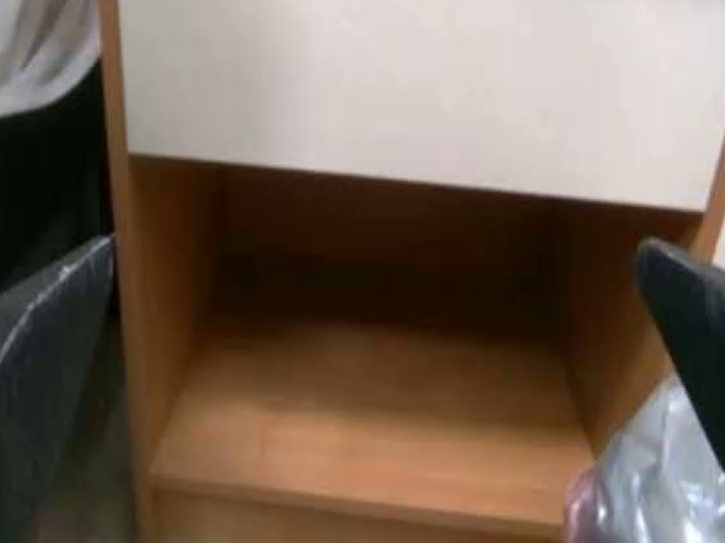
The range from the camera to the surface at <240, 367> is 0.60 m.
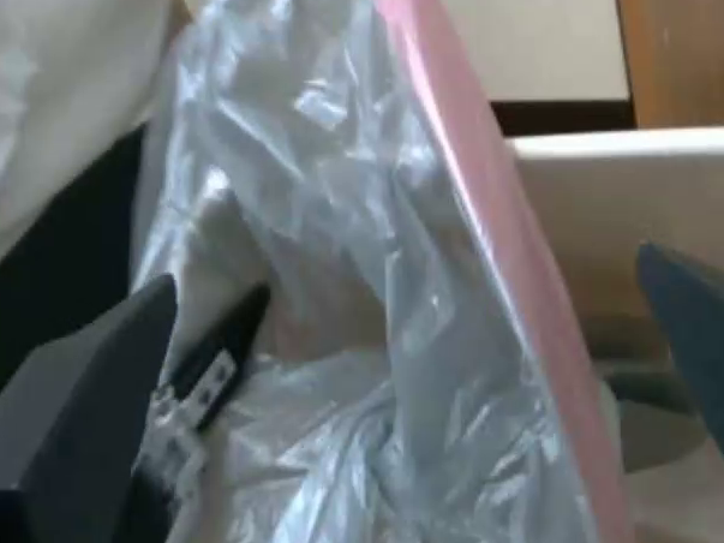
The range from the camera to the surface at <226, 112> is 0.22 m.
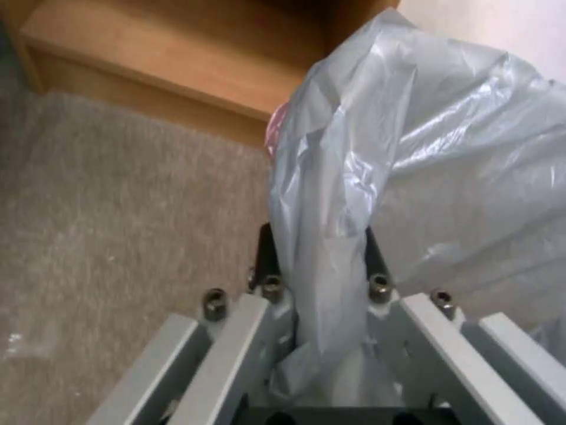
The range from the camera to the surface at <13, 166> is 0.33 m.
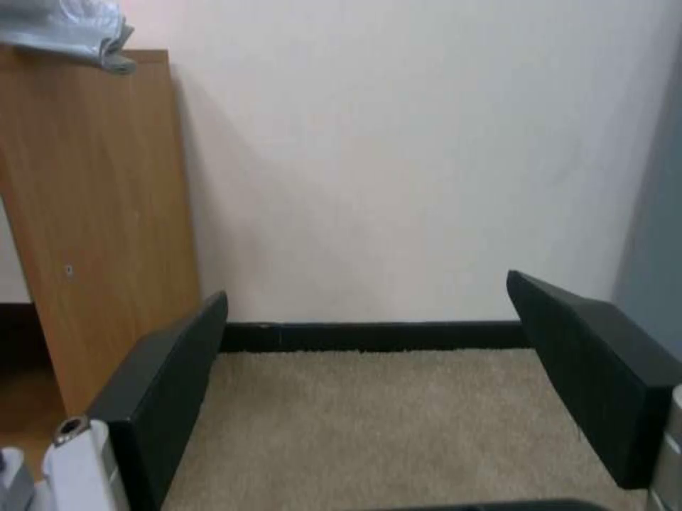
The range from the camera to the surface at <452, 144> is 0.62 m.
